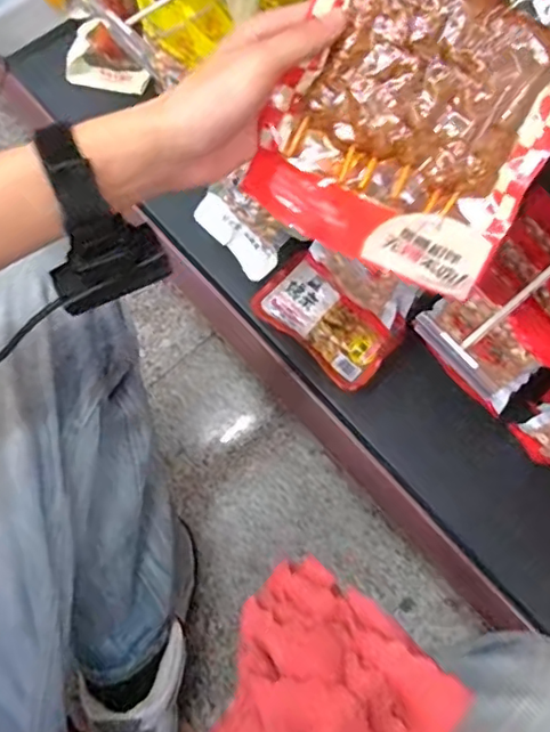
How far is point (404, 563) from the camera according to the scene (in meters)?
0.818

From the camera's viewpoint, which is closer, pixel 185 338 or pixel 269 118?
pixel 269 118

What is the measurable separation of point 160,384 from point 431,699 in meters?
0.632

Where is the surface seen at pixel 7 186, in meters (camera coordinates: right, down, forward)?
(-0.137, -0.093, 0.325)

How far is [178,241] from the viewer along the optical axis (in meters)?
0.785

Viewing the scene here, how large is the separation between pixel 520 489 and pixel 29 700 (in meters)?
0.555

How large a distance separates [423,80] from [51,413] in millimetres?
354

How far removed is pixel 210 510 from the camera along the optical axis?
0.841 m

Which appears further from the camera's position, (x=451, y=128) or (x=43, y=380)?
(x=43, y=380)

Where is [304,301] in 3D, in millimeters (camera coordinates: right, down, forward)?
(35, -77, 738)

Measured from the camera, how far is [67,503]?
1.675 ft

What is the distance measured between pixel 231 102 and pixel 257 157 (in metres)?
0.061

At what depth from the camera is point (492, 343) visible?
0.572 meters

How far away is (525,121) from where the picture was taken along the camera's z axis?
1.089 ft

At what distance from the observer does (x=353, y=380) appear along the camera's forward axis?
716 millimetres

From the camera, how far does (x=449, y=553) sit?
802mm

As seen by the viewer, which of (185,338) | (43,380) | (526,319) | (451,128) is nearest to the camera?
(451,128)

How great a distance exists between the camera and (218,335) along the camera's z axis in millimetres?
904

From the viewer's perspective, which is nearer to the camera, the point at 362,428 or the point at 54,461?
the point at 54,461

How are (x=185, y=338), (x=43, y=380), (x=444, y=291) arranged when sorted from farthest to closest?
(x=185, y=338)
(x=43, y=380)
(x=444, y=291)

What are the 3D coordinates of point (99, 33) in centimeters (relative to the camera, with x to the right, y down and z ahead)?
(-19.9, -38.0, 70.9)

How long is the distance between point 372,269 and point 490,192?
25.1 cm

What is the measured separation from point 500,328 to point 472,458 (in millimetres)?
274
